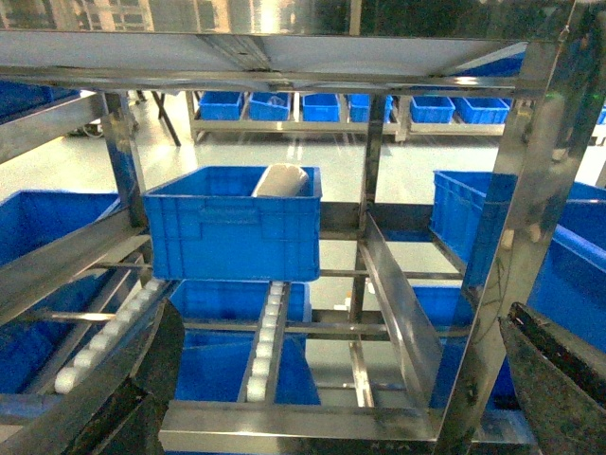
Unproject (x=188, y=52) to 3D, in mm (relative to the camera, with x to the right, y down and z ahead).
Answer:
(-107, -160, 330)

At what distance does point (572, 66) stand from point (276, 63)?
0.907 ft

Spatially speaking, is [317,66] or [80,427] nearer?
[80,427]

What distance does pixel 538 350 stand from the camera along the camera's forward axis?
0.270 feet

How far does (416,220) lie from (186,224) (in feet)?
2.224

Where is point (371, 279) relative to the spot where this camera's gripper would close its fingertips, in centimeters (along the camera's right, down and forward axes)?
(12.6, 7.5, 77.0)

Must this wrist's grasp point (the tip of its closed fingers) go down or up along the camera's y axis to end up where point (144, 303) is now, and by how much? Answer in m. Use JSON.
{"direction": "down", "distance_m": 0.094}

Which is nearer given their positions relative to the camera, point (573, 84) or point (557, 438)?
point (557, 438)

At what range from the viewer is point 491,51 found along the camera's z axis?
0.272 metres

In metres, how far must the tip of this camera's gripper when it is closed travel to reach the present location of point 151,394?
0.049

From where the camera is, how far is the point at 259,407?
43.7 centimetres

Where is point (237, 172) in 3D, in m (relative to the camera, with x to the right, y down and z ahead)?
(-0.212, -0.181, 1.077)

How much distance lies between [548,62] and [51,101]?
95.4cm

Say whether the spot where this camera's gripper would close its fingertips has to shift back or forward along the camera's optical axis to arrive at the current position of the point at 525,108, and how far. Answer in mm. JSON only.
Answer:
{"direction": "forward", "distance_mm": 143}

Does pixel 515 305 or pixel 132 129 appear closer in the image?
pixel 515 305

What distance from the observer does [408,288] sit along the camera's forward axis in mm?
629

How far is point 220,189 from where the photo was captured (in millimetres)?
1076

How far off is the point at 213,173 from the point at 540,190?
3.065 feet

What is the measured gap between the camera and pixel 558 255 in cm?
49.3

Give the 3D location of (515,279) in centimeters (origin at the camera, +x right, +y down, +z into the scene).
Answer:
(15.8, 3.3, 29.6)

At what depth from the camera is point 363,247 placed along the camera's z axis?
1.030m

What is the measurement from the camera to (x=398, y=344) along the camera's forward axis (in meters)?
0.606

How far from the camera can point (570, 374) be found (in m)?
0.076

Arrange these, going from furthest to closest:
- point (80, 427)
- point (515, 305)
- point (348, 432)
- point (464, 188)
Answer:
point (464, 188) → point (348, 432) → point (515, 305) → point (80, 427)

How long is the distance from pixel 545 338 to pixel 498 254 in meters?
0.219

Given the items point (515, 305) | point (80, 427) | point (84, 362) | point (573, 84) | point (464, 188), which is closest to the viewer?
point (80, 427)

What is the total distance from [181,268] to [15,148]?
0.375 metres
